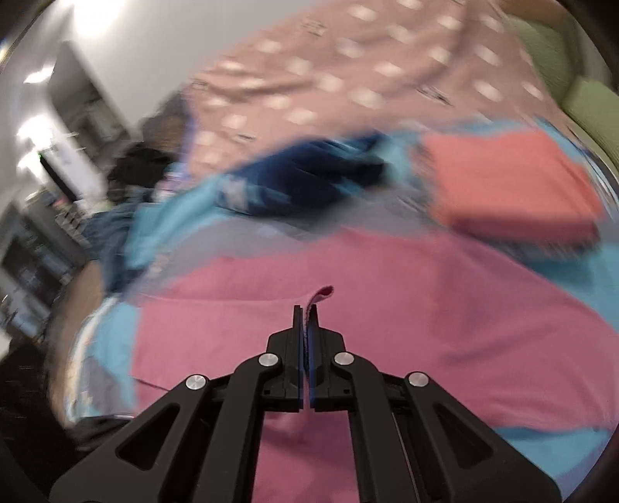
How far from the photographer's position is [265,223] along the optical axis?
14.00 inches

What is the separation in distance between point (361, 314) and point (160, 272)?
48.9 cm

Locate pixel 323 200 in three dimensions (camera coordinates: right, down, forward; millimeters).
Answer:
(21, -64, 298)

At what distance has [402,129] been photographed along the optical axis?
1.582ft

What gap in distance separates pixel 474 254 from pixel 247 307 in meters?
0.235

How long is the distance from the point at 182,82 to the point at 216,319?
1236 mm

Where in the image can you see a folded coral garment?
(510,185)

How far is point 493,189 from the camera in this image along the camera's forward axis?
0.486ft

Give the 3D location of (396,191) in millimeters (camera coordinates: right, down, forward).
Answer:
(120, -80, 298)

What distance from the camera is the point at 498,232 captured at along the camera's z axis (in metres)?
0.145

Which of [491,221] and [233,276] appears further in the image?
[233,276]

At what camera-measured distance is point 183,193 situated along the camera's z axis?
0.701m

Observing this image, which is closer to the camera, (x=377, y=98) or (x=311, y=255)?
(x=311, y=255)

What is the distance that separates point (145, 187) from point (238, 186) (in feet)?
2.739

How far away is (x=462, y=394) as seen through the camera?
0.124 metres

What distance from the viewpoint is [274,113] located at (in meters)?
0.689

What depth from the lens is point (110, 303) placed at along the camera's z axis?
2.293 ft

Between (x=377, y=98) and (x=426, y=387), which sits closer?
(x=426, y=387)
